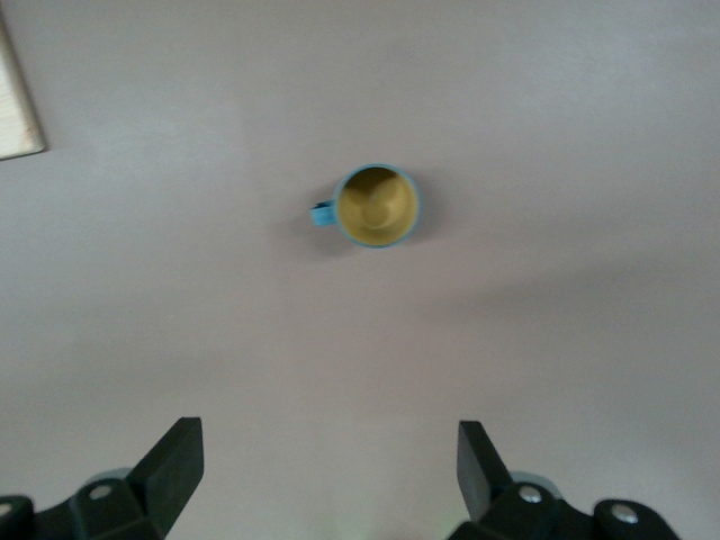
- Depth reading at point 347,70?
- Point 347,70 sits about 48 cm away.
- Compute the depth of point 78,80 in camera coordinates.
- It's about 48 cm away.
- How far into the scene is point 201,232, counting from the camera?
- Approximately 52 cm.
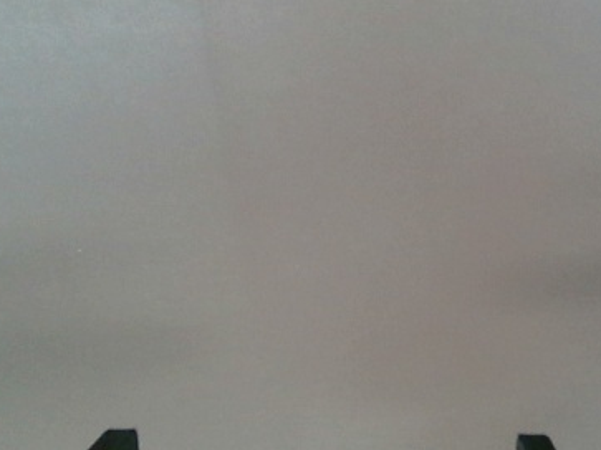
- Depth reading at point 141,369?
- Point 141,369 sits about 61 cm away.
- Compute the depth of point 406,328 in camera coordinates.
- It's about 56 cm away.
- How far into the scene is point 125,219, counting from the camera?
- Approximately 57 cm.
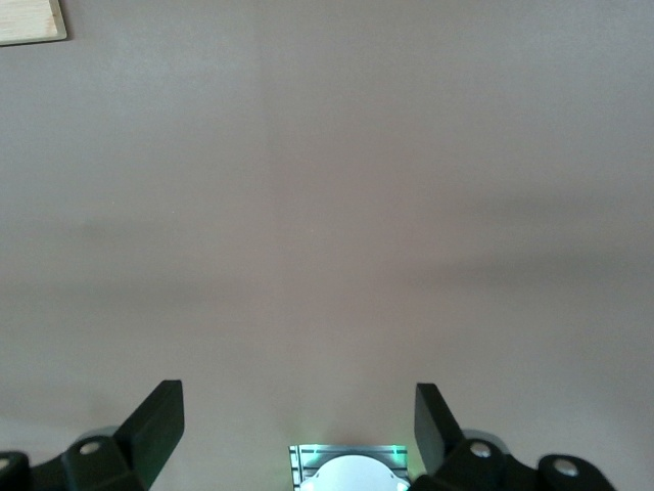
- Depth reading at point 349,271?
- Point 349,271 sits about 55 cm away.
- Compute the depth of point 575,472 in camera coordinates.
- It's about 9 cm away.
- How far into the scene is point 475,275, counting from the camera?
- Approximately 54 cm.
